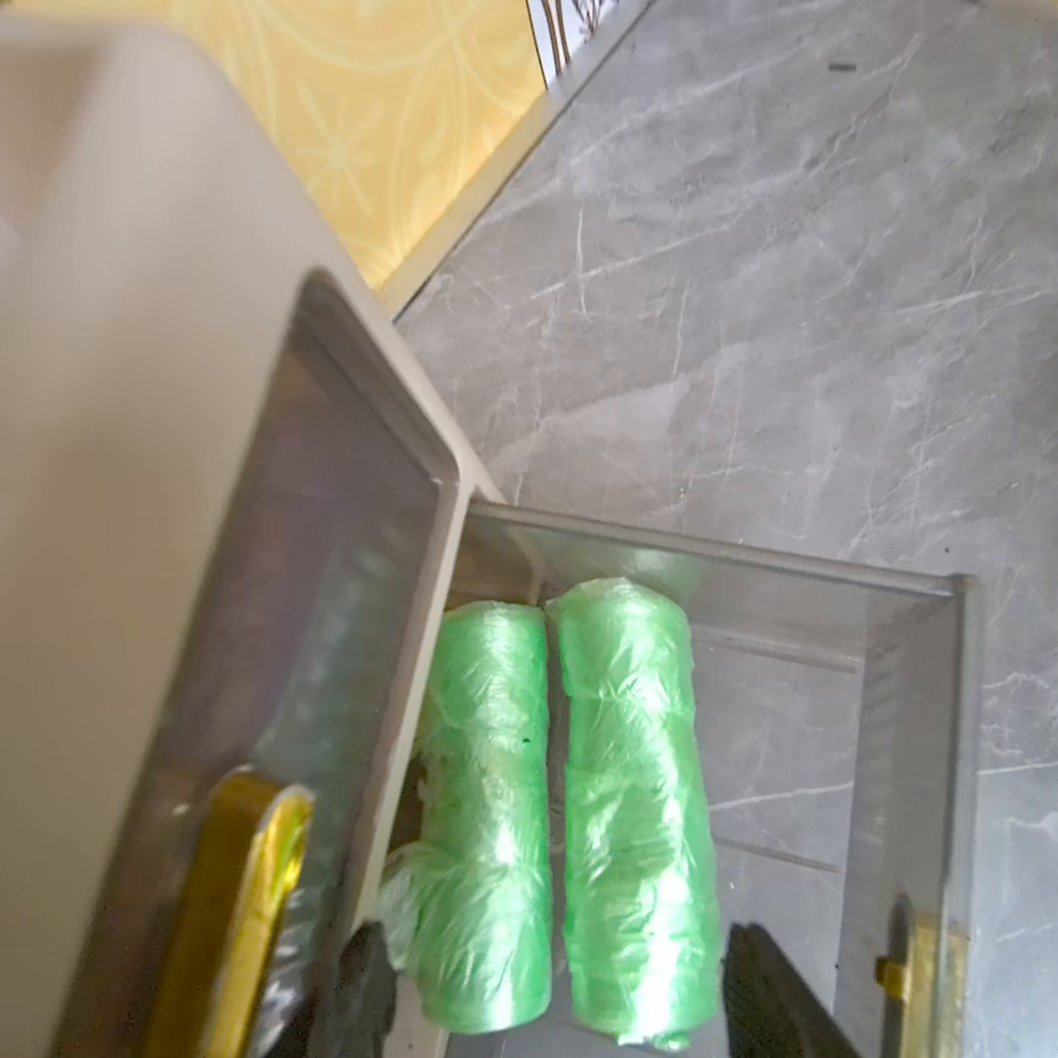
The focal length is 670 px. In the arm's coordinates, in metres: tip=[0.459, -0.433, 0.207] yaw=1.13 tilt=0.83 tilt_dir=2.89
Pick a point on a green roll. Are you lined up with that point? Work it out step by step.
Green roll: pixel (645, 915)
Where the gripper would land if lowered vertically: (609, 911)
Offset right in the image ≈ 0.008 m
Offset up in the image ≈ -0.001 m
Image right, in the arm's axes = (cos(yaw), sin(yaw)) = (cos(1.13), sin(1.13)) = (0.427, 0.904)
Image up, in the arm's axes = (-sin(yaw), cos(yaw)) = (-0.904, 0.427)
Move = offset right × image right + offset up × image up = 0.008 × (0.427, 0.904) + (-0.001) × (-0.904, 0.427) = (0.004, 0.007) m
Target = tip + move = (0.459, -0.433) + (0.004, 0.007) = (0.463, -0.426) m
Length of the move = √(0.004² + 0.007²) = 0.008 m
Lined up (within 0.02 m)? 0.008 < 0.02, so yes
